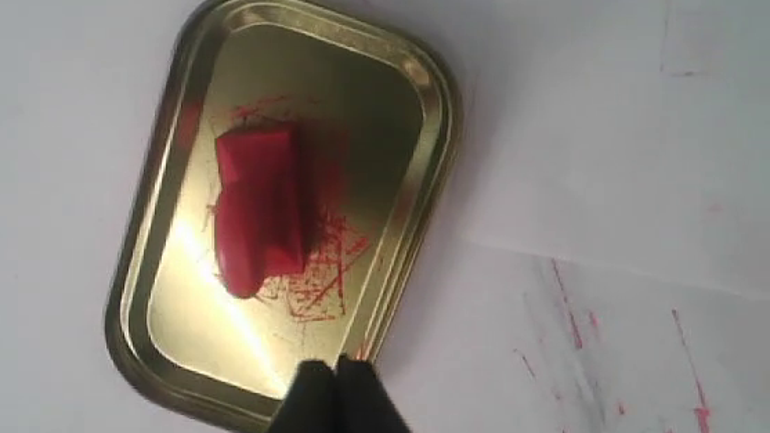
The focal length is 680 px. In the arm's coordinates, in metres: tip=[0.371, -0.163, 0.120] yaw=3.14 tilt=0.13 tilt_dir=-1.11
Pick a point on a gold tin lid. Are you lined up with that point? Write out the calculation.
Gold tin lid: pixel (264, 53)
Going straight down, the gripper lands at: (349, 258)
Error right in the image ≈ -0.025 m
Error up in the image ≈ 0.062 m
Image right, in the arm's axes = (cos(yaw), sin(yaw)) = (cos(3.14), sin(3.14)) = (-1.000, 0.002)
Image up, in the arm's axes = (-sin(yaw), cos(yaw)) = (-0.002, -1.000)
Move = error right · image right + error up · image up = -0.025 · (-1.000, 0.002) + 0.062 · (-0.002, -1.000) = (0.025, -0.062) m
Target = tip + move = (0.371, -0.163) + (0.025, -0.062) = (0.396, -0.225) m
Length of the move = √(0.025² + (-0.062)²) = 0.067 m
Lined up (within 0.02 m)? 0.067 ≥ 0.02, so no
